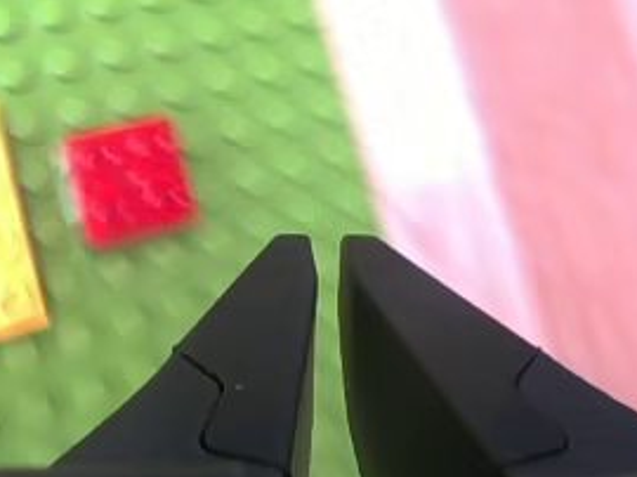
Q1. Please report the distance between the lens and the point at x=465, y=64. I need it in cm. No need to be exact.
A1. about 33 centimeters

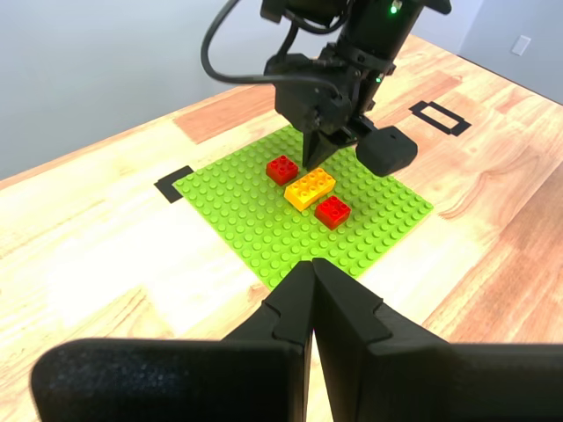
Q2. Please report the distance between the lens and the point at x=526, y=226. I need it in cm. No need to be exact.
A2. about 47 centimeters

